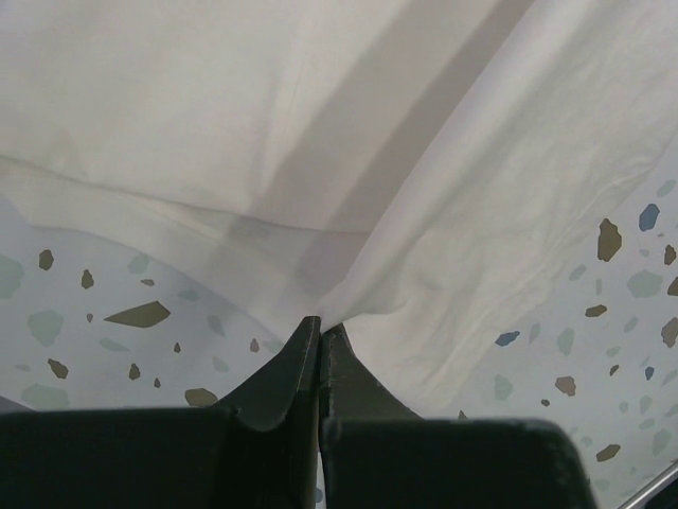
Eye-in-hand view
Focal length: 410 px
Point column 613, row 185: more than 17 cm from the lens or not? (Y/N)
Y
need distance point column 529, row 172 to point column 618, row 295
Give it in cm. A rough figure will do.
11 cm
Which object, point column 242, row 21 or point column 529, row 172, has more distance to the camera?
Point column 529, row 172
Point column 618, row 295 is further than point column 218, row 30 by how much? Give it in cm. A rough figure will do.
8 cm
How much distance separates the camera from point column 324, row 211? Give it in cm. A rough figure will do.
21 cm
